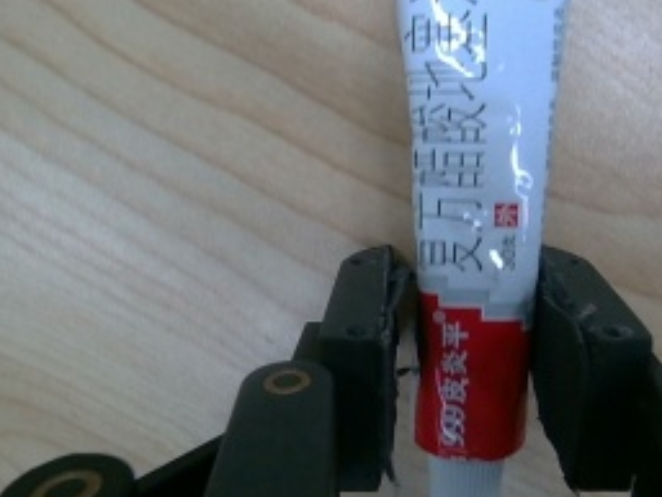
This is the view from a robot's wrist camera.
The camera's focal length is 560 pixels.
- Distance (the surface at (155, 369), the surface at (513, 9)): 9.7 centimeters
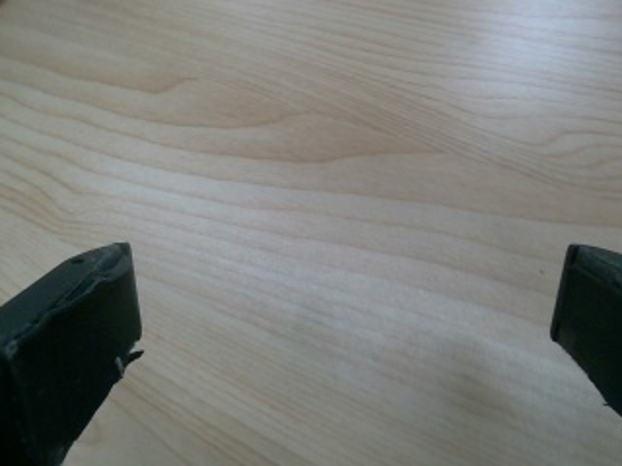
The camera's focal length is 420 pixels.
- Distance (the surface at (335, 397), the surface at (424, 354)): 2.9 centimeters
